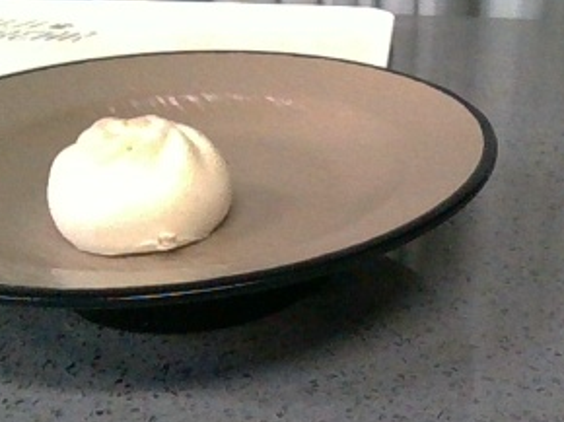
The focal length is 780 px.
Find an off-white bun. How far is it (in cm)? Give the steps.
Location: (142, 183)
Edge pixels: (47, 189), (229, 180)
Apparent span = √((229 - 47)² + (189 - 180)²) = 182 px
Real span ≈ 5.7 cm
Distance from the camera = focal length · real span / apparent span = 780 · 5.7 / 182 = 24.4 cm
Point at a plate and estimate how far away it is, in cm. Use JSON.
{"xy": [349, 154], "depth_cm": 31.6}
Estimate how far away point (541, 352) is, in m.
0.249
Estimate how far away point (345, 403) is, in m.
0.225
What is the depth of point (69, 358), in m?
0.242
